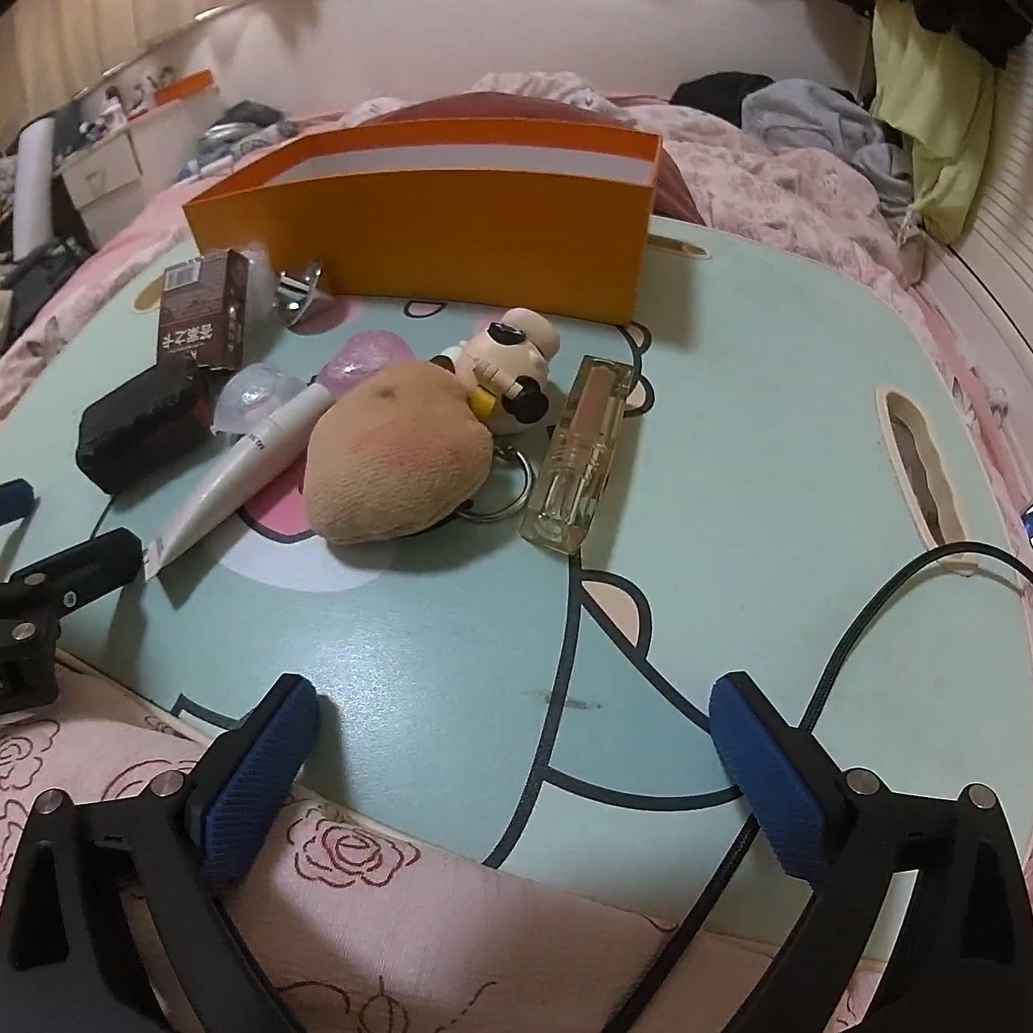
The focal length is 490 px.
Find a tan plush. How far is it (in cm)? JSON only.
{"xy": [401, 450], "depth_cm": 11.5}
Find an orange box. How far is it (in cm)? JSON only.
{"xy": [503, 213], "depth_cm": 15.9}
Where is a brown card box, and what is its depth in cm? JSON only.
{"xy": [203, 292], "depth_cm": 16.0}
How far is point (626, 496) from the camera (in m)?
0.146
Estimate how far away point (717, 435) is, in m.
0.161
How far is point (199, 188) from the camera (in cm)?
81.4
